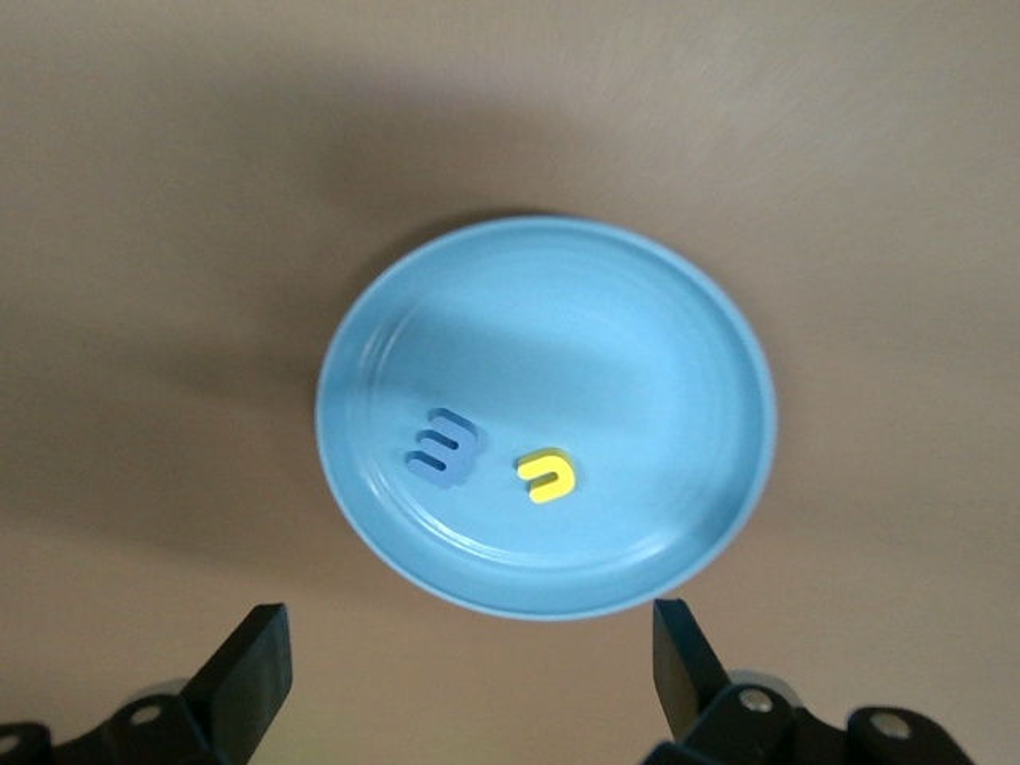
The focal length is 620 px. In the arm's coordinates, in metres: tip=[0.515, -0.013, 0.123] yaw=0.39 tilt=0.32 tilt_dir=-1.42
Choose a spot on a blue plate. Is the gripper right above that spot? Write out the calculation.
Blue plate: at (547, 402)
Going straight down, the gripper lands at: (507, 403)
Error right in the picture ≈ 0.018 m
Error up in the picture ≈ 0.000 m
Picture right, in the arm's axes = (cos(yaw), sin(yaw)) = (cos(0.39), sin(0.39)) = (0.925, 0.380)
Picture up, in the arm's axes = (-sin(yaw), cos(yaw)) = (-0.380, 0.925)
Move = error right × picture right + error up × picture up = 0.018 × (0.925, 0.380) + 0.000 × (-0.380, 0.925) = (0.017, 0.007) m
New position = tip + move = (0.515, -0.013) + (0.017, 0.007) = (0.532, -0.006) m
Distance to move = √(0.017² + 0.007²) = 0.018 m
Lined up (within 0.02 m)? 0.018 < 0.02, so yes
